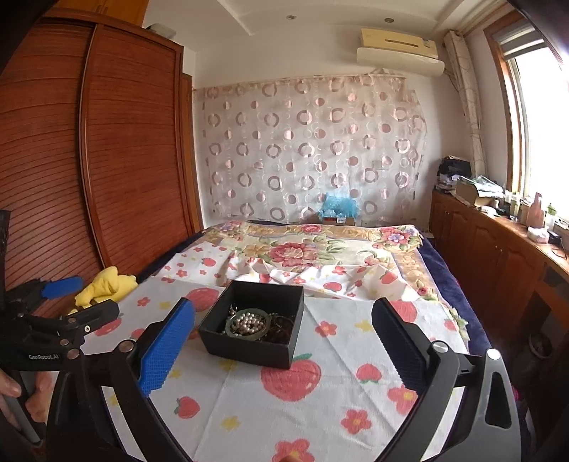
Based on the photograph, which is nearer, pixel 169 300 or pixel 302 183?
pixel 169 300

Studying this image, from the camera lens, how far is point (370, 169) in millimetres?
1904

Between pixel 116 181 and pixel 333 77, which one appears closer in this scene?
pixel 116 181

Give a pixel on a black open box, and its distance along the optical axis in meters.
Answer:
(249, 350), 0.256 meters

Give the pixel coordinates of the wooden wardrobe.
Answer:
(71, 178)

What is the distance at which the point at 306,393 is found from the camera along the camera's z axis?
8.82 inches

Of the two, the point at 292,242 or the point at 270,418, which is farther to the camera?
the point at 292,242

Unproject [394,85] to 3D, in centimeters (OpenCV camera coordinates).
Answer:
(105.5, -147.3, 150.1)

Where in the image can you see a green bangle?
[247,332]

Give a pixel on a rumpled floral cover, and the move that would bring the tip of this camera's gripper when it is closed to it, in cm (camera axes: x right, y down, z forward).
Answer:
(302, 252), offset (10.6, 3.5, 109.0)

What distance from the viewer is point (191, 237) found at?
4.361ft

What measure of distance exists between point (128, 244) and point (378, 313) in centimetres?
113.7

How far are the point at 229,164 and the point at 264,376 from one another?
2.208 m

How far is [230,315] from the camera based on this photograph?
14.02 inches

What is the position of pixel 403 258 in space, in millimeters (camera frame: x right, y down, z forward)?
(643, 104, 1049)

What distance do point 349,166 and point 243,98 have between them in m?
1.274

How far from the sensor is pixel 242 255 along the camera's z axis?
1183 mm

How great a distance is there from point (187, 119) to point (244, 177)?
0.906 metres

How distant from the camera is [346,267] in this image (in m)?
1.009

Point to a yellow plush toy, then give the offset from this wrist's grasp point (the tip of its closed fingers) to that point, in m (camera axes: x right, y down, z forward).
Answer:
[107, 284], offset (-0.571, 0.110, 0.398)

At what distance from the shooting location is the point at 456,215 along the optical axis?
1.385 metres

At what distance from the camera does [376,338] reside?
0.294 m
